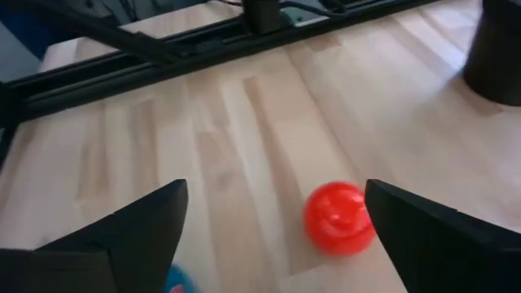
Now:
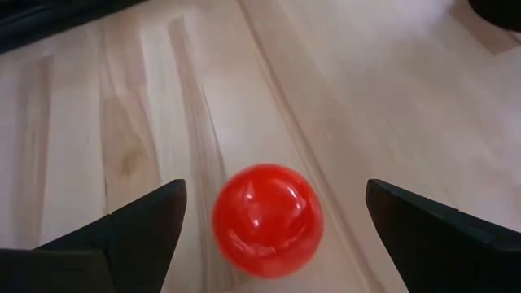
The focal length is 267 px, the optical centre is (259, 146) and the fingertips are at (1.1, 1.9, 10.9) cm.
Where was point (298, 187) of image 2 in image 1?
[360, 196]
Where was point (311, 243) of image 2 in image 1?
[368, 234]
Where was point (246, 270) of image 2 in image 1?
[325, 250]
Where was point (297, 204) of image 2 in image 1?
[360, 208]
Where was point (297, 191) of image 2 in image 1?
[360, 199]
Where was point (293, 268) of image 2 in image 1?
[355, 251]
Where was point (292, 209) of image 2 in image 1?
[358, 210]
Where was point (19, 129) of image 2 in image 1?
[133, 153]
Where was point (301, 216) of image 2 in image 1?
[363, 215]
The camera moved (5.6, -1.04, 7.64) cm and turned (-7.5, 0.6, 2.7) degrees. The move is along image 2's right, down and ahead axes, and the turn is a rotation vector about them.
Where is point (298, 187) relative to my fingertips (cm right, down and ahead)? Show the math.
Same point in image 1: (360, 196)
Lens distortion: small
Without the rotation = (360, 196) rotated by (7.5, -0.6, -2.7) degrees = (357, 156)
Shift in x = 357 − 298 = 59 px
Pixels from centre = 357 − 259 = 98 px
Depth = (focal length × move right − pixels from centre × move ahead) / shift = (267 × 5.6 − 98 × 7.64) / 59 = (1495.2 − 748.72) / 59 = 746.48 / 59 = 12.7 cm
Right of the camera = (x − centre x) × depth / focal length = (298 − 259) × 12.7 / 267 = 1.9 cm
Down from the camera = (y − centre y) × depth / focal length = (187 − 146) × 12.7 / 267 = 2.0 cm
Offset = (right, down, depth) − fingertips = (1.9, 2.0, 12.7) − (1.1, 1.9, 10.9) = (0.8, 0.1, 1.8) cm
Is that point where the fingertips would close? no
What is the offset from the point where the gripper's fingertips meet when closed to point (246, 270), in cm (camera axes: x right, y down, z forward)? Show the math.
Same point in image 1: (325, 250)
Lens distortion: small
Without the rotation = (325, 250) rotated by (7.5, -0.6, -2.7) degrees = (323, 208)
Shift in x = 323 − 246 = 77 px
Pixels from centre = 323 − 259 = 64 px
Depth = (focal length × move right − pixels from centre × move ahead) / shift = (267 × 5.6 − 64 × 7.64) / 77 = (1495.2 − 488.96) / 77 = 1006.24 / 77 = 13.1 cm
Right of the camera = (x − centre x) × depth / focal length = (246 − 259) × 13.1 / 267 = -0.6 cm
Down from the camera = (y − centre y) × depth / focal length = (270 − 146) × 13.1 / 267 = 6.1 cm
Offset = (right, down, depth) − fingertips = (-0.6, 6.1, 13.1) − (1.1, 1.9, 10.9) = (-1.7, 4.2, 2.2) cm
Is that point where the fingertips would close? no
